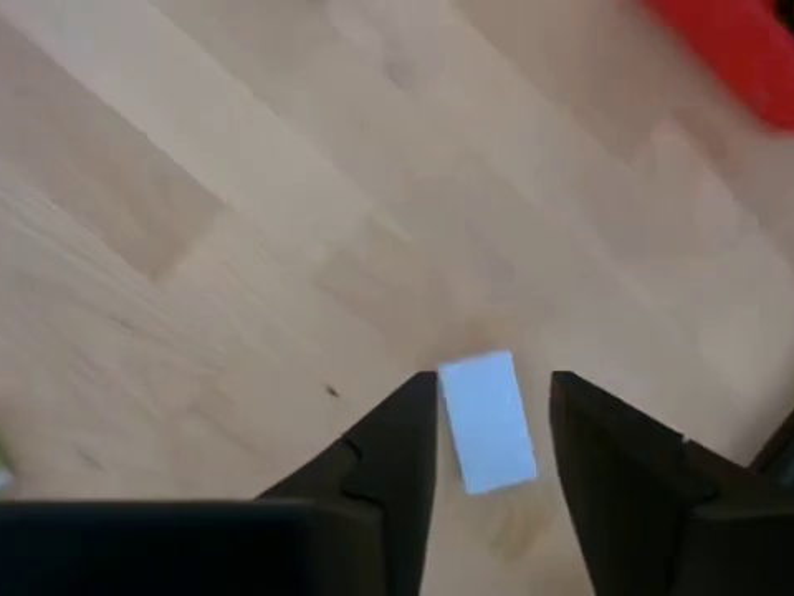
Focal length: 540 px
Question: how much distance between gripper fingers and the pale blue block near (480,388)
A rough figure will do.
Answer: 5 in

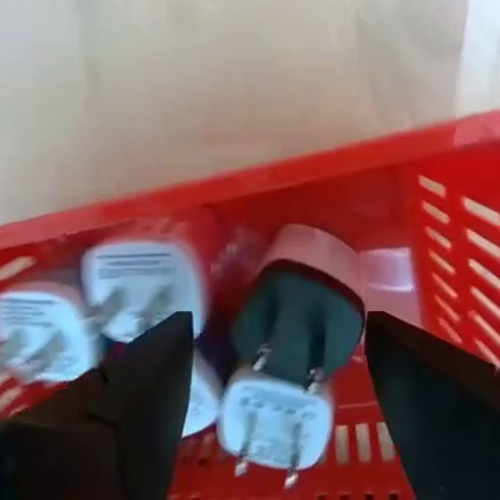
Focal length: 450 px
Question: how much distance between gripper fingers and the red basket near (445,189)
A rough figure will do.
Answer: 2 in

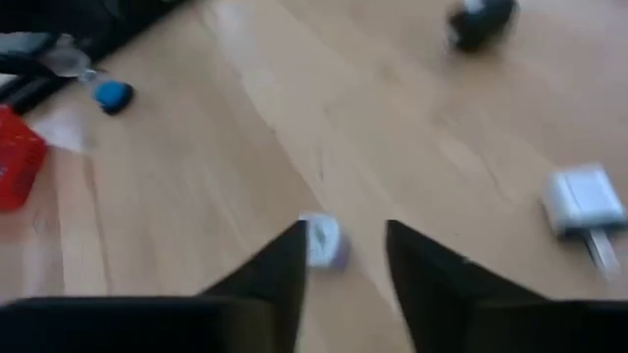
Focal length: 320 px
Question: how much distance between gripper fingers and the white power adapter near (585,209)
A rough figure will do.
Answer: 5 in

